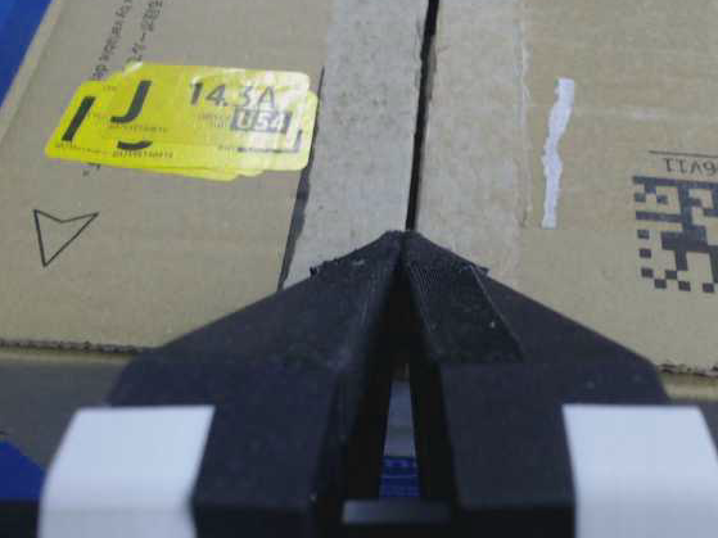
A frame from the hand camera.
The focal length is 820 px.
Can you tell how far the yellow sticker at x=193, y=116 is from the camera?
Roughly 19.8cm.

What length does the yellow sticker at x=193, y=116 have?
Roughly 6.1cm.

